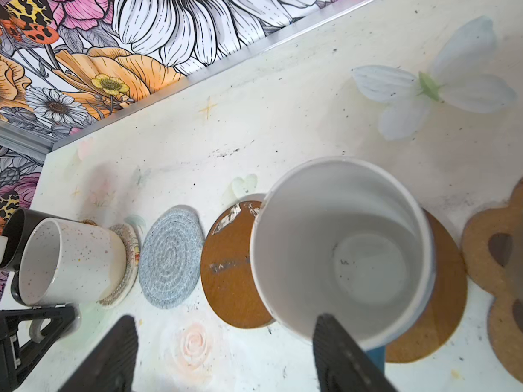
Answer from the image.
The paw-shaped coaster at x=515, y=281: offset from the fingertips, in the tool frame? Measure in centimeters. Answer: In the end effector's frame, the offset from the fingertips to the paw-shaped coaster at x=515, y=281 is 17.0 cm to the right, 4.2 cm down and 5.7 cm forward.
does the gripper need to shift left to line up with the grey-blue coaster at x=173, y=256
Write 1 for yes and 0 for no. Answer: 1
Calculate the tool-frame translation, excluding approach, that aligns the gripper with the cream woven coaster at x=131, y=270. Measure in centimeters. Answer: The in-plane displacement from the gripper axis to the cream woven coaster at x=131, y=270 amounts to 11.8 cm to the left and 19.4 cm down.
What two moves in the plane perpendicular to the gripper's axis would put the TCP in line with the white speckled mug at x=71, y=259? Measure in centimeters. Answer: The alignment correction needed for the white speckled mug at x=71, y=259 in the tool frame is 16.6 cm to the left and 14.0 cm down.
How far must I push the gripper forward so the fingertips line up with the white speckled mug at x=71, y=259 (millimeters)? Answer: Around 181 mm forward.
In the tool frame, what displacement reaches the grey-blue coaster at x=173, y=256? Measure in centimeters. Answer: The TCP reaches the grey-blue coaster at x=173, y=256 after a tool-frame translation of 5.6 cm to the left, 15.3 cm down and 19.6 cm forward.
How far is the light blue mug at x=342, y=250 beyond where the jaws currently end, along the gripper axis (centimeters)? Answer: About 10.5 cm.
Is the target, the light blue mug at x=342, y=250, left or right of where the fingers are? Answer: Right.
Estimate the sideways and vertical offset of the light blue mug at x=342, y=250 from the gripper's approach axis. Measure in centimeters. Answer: The sideways and vertical offset from the gripper's axis to the light blue mug at x=342, y=250 is 9.2 cm to the right and 6.4 cm down.
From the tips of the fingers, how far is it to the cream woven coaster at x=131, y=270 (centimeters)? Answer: The fingertips are 31.5 cm from the cream woven coaster at x=131, y=270.
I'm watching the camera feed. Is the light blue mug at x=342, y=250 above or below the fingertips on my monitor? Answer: The light blue mug at x=342, y=250 appears above the fingertips in the frame.
